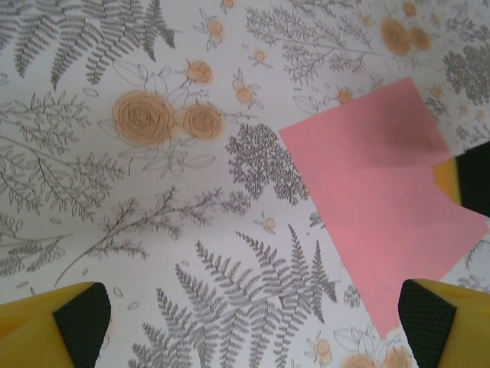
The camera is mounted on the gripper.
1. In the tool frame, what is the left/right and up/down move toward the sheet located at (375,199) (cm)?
Right 11.3cm, then down 5.8cm
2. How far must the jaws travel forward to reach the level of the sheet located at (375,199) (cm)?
About 16.7cm
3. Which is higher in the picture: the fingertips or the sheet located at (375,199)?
The sheet located at (375,199)
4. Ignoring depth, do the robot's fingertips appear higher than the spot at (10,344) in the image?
Yes
